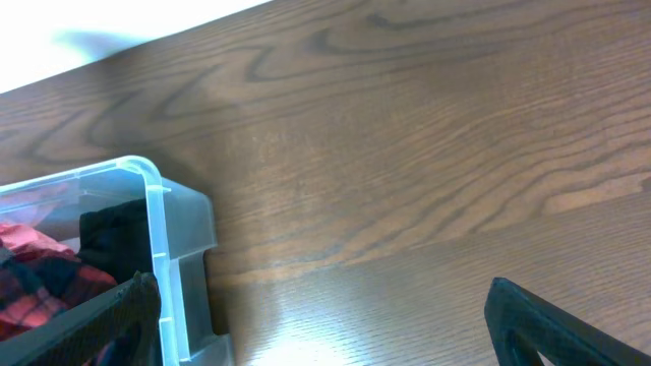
How far should the end effector advance along its axis to be level with the dark garment at (114, 228) in millimeters? -> 239 millimeters
distance camera the container at (46, 201)
Answer in millimeters. -> 318 millimeters
How far left or right of the fingertips is the container at (46, 201) in millimeters? -> left 270 millimeters
Where does the dark garment at (114, 228) sit, left or right, with respect to the gripper? -> left
